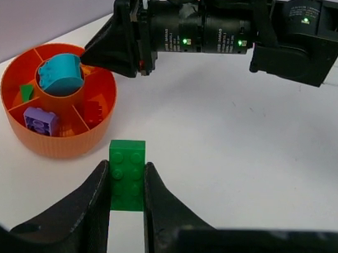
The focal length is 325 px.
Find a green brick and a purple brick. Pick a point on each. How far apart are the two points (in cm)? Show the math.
Green brick: pixel (127, 168), depth: about 13.4 cm
Purple brick: pixel (40, 120), depth: about 37.6 cm
Offset in the image plane: about 11.3 cm
Depth offset = 37.6 - 13.4 = 24.2 cm
Total distance = sqrt(offset in the image plane^2 + depth offset^2) = sqrt(11.3^2 + 24.2^2) = 26.7 cm
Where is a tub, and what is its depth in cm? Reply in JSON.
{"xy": [54, 145], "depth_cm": 41.5}
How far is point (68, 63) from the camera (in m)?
0.381
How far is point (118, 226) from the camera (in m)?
0.077
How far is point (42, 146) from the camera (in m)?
0.422
